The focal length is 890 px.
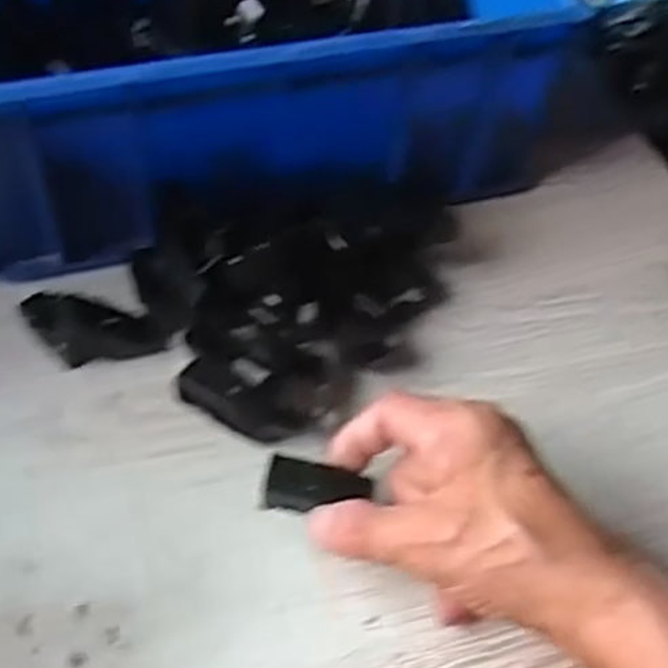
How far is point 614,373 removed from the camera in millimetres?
484

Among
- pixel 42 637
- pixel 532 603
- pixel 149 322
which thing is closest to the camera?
pixel 532 603

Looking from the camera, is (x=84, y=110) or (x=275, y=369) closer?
(x=84, y=110)

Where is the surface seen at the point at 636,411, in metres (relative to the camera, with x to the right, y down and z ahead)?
(0.158, 0.041, 0.470)

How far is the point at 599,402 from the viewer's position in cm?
47.3

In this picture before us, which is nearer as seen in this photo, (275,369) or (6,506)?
(6,506)

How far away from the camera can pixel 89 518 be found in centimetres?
41.0

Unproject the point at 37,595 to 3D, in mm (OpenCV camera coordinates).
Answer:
(-129, 114, 386)

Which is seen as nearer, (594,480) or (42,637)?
(42,637)

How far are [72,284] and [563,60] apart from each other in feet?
1.34

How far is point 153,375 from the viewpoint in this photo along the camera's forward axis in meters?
0.46

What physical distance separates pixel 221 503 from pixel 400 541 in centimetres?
9.9

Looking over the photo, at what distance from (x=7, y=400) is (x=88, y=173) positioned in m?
0.12

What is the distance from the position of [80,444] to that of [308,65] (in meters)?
0.21

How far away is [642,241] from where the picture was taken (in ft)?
1.76

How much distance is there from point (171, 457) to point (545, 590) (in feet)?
0.61

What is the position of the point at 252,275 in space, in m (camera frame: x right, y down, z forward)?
(-0.042, -0.030, 0.460)

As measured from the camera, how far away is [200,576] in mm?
394

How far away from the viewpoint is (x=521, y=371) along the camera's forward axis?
48.1 centimetres

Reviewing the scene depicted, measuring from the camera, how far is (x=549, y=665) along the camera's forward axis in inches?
15.09

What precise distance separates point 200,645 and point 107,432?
11.8 centimetres

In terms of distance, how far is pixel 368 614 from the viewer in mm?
389

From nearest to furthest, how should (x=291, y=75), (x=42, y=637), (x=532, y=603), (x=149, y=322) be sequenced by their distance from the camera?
(x=532, y=603) < (x=42, y=637) < (x=291, y=75) < (x=149, y=322)
